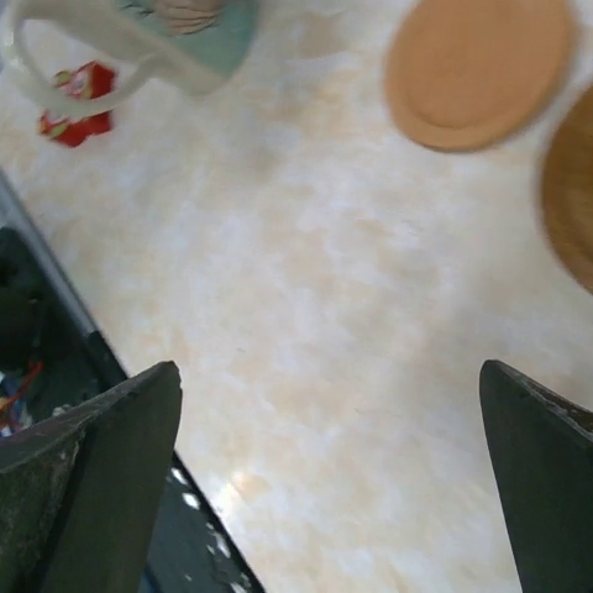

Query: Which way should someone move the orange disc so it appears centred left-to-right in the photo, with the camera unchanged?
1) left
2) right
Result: 1
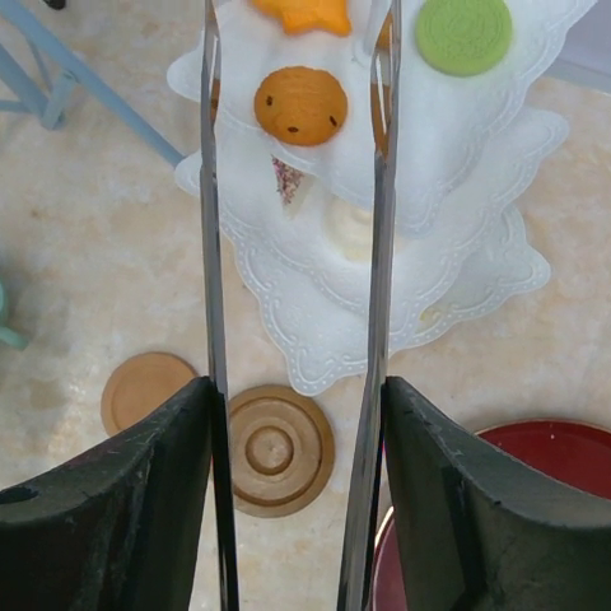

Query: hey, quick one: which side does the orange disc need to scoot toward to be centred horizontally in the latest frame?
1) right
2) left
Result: 1
